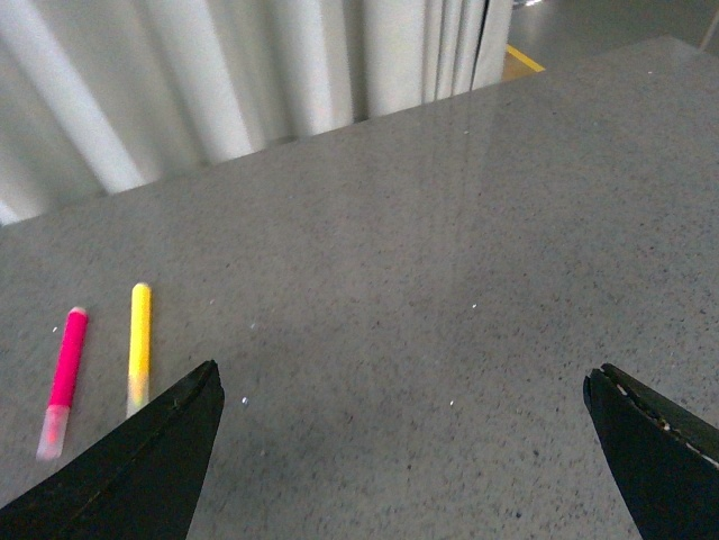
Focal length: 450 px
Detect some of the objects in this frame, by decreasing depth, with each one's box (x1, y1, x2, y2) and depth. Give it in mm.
white curtain: [0, 0, 511, 224], 456 mm
yellow marker: [127, 284, 152, 417], 362 mm
pink marker: [37, 307, 88, 460], 355 mm

